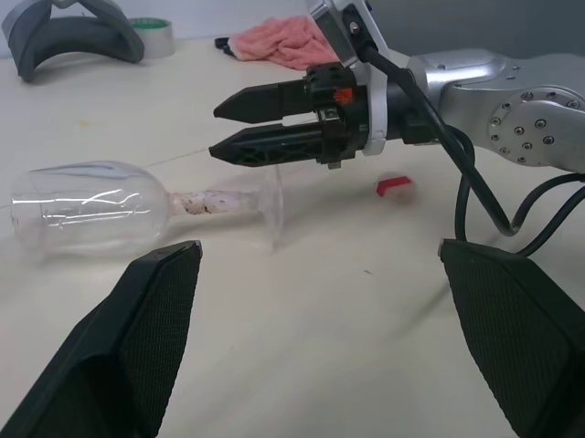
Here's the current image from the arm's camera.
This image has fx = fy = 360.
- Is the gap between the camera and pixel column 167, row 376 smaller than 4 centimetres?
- No.
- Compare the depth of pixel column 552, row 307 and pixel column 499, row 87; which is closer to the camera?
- Pixel column 552, row 307.
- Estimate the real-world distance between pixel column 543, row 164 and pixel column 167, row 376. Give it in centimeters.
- Roughly 24.2 centimetres.
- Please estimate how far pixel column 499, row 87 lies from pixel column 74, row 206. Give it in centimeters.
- Roughly 27.3 centimetres.
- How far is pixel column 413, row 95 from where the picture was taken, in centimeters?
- Roughly 18.8 centimetres.
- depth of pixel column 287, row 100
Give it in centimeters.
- Roughly 26.4 centimetres.
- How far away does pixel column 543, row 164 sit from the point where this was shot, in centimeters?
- Roughly 22.1 centimetres.
